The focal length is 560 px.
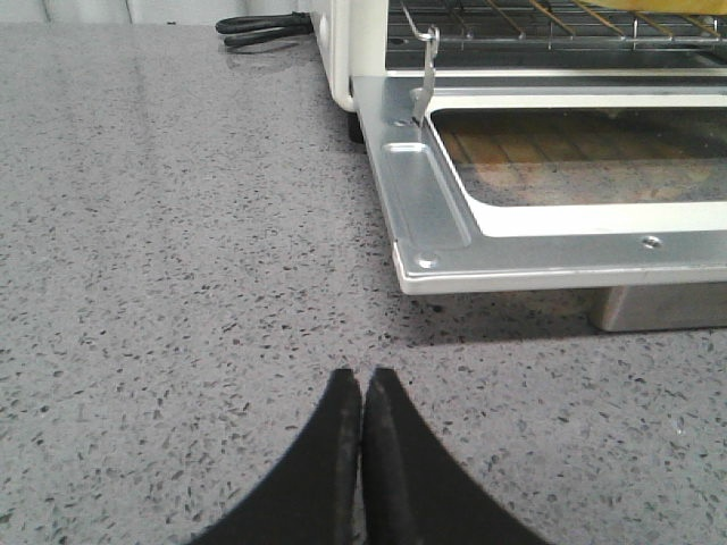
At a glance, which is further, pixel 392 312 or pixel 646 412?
pixel 392 312

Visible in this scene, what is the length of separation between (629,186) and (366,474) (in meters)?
0.24

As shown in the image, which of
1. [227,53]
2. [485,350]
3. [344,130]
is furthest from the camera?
[227,53]

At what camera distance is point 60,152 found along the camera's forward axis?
0.31 m

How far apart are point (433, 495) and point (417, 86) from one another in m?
0.24

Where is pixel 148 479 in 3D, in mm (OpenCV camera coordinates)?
(-57, 61, 150)

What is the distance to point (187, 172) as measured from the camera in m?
0.29

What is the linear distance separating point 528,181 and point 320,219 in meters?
0.11

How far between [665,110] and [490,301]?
17.1 centimetres

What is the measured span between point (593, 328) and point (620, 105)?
0.15 metres

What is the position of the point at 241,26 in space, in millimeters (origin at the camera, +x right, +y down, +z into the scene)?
(-108, -198, 498)

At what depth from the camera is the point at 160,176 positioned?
0.944ft

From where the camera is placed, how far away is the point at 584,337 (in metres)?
0.19

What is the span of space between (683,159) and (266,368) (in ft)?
0.82

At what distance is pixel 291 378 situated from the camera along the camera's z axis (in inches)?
7.01

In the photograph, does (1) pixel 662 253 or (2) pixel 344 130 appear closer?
(1) pixel 662 253

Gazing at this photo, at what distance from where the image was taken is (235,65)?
446 millimetres

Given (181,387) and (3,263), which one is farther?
(3,263)

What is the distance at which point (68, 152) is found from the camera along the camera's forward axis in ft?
1.02

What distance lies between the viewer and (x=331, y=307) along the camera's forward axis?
20.6 centimetres

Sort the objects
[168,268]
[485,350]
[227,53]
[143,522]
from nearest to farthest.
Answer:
[143,522], [485,350], [168,268], [227,53]

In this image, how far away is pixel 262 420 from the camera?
165 mm

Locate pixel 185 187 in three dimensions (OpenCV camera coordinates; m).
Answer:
(-0.089, -0.031, 0.279)
